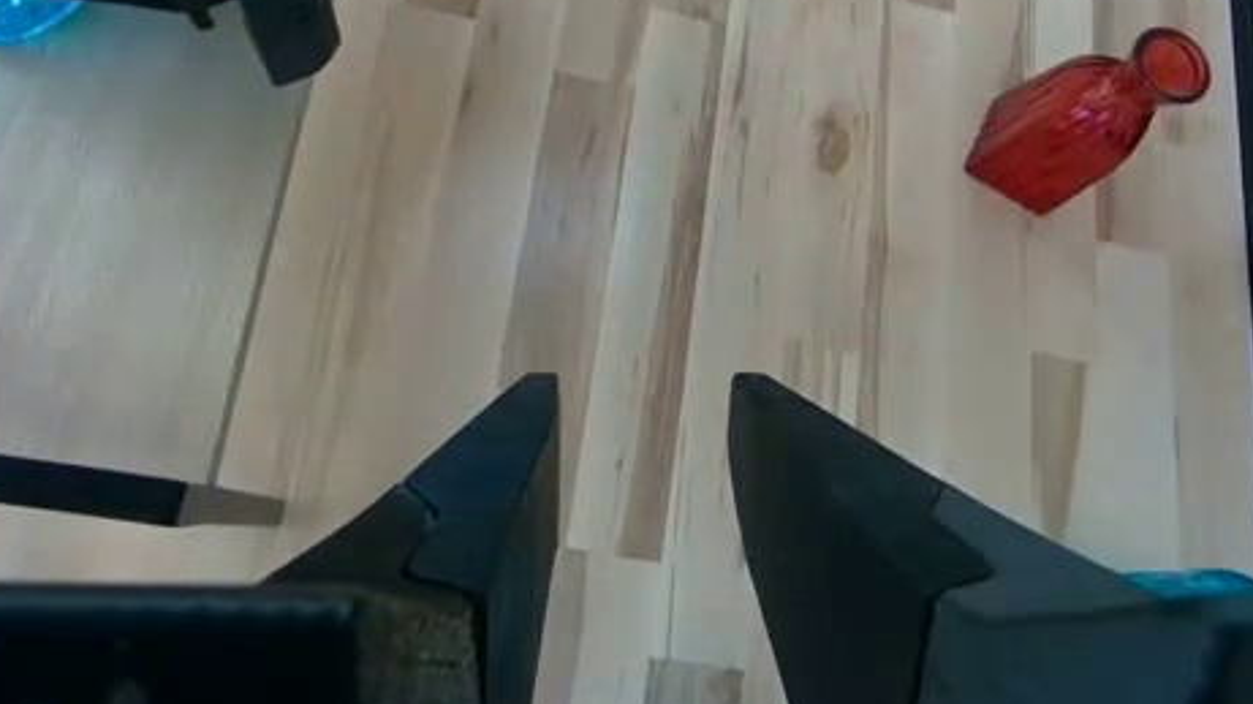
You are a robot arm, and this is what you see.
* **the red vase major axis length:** 12 centimeters
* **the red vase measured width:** 6 centimeters
